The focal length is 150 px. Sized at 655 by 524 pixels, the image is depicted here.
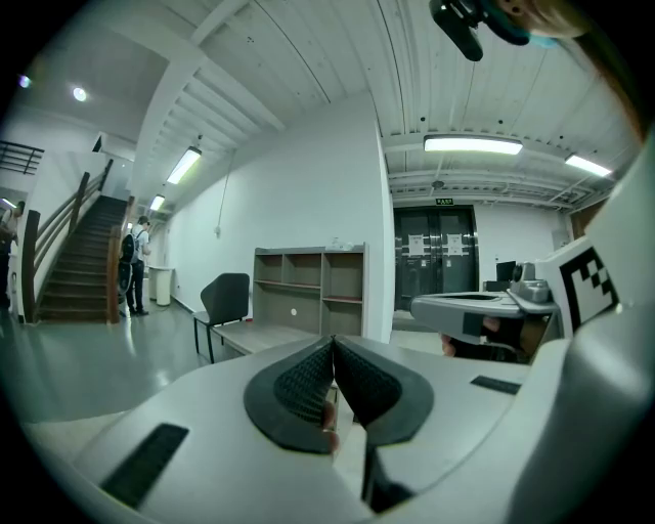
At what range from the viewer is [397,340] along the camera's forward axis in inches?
81.97

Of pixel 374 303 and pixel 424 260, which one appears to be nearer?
pixel 374 303

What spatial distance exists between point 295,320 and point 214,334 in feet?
4.498

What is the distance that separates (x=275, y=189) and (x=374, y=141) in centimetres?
90.9

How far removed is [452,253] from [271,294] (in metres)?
3.551

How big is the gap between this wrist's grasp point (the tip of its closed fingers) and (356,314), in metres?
0.863

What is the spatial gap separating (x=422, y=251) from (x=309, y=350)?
3632 mm

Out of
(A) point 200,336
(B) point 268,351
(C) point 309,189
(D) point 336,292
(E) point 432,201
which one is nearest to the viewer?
(B) point 268,351

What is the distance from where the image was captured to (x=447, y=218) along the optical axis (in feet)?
9.442

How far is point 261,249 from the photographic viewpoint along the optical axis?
1.169 meters

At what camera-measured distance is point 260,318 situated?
3.823ft

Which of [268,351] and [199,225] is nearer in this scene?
[268,351]

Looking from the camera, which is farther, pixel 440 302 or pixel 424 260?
pixel 424 260

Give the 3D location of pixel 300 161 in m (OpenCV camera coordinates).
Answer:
(-0.244, -0.864, 1.198)

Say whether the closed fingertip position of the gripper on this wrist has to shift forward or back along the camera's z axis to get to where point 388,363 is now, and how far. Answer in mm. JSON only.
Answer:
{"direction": "back", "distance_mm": 45}

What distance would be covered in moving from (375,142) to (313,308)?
1.272 meters

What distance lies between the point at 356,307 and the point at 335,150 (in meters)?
1.165

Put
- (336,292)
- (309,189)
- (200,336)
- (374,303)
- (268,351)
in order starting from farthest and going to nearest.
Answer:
(200,336)
(309,189)
(336,292)
(374,303)
(268,351)

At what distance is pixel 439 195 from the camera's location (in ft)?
8.022

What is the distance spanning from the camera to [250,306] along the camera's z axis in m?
1.313

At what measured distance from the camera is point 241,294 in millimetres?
1163

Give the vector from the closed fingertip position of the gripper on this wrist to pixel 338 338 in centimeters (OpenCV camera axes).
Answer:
(-0.1, 0.1, -0.9)

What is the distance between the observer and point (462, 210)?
9.005 ft

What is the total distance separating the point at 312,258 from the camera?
42.10 inches

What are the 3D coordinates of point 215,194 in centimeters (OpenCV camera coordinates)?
(-163.8, -95.1, 184.9)

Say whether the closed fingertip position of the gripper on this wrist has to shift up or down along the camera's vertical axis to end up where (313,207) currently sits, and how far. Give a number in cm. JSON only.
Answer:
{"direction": "up", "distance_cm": 44.6}

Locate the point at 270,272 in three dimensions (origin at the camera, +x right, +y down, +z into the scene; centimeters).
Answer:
(-47.4, 10.2, 121.9)
